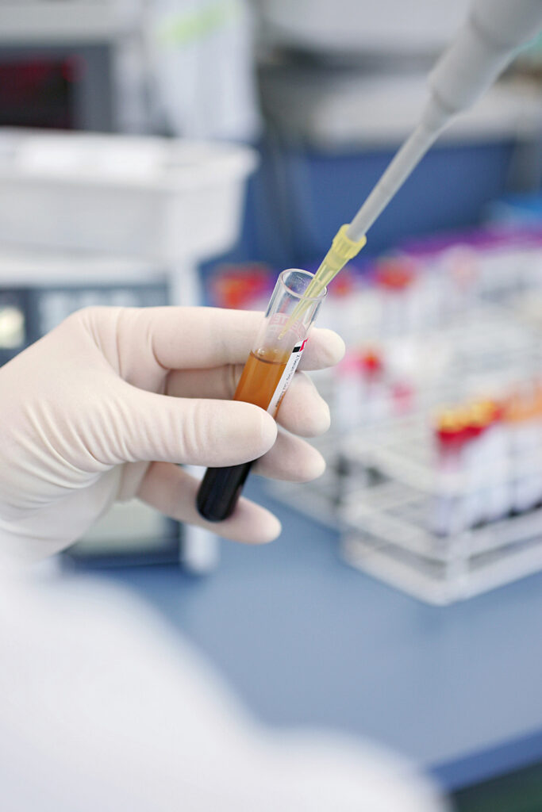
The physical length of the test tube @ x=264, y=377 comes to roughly 7 centimeters.
